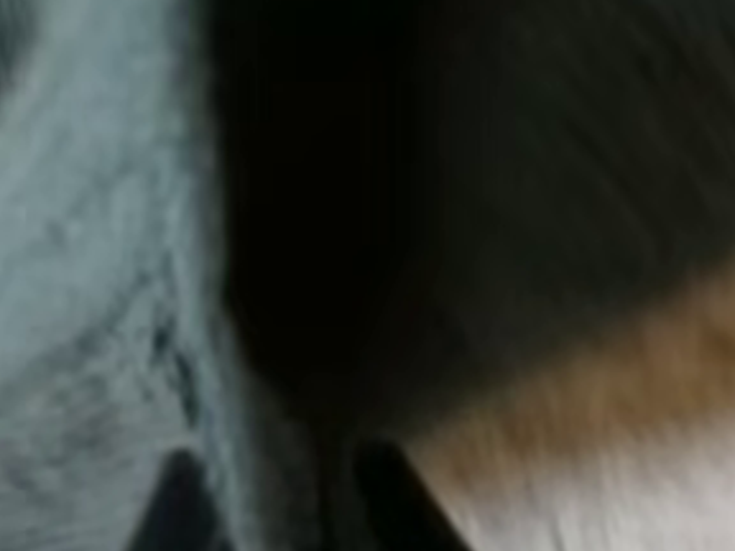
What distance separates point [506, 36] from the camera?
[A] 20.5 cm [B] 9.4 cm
A
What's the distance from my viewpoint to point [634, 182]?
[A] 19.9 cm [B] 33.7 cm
A
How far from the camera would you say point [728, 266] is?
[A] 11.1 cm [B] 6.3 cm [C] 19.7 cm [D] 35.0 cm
C
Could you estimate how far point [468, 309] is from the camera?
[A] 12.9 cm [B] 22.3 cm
B
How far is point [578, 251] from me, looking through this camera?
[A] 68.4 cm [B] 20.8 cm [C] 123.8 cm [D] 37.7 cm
B
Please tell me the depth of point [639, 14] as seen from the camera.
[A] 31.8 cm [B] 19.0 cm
B
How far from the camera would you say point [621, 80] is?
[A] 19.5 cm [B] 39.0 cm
A
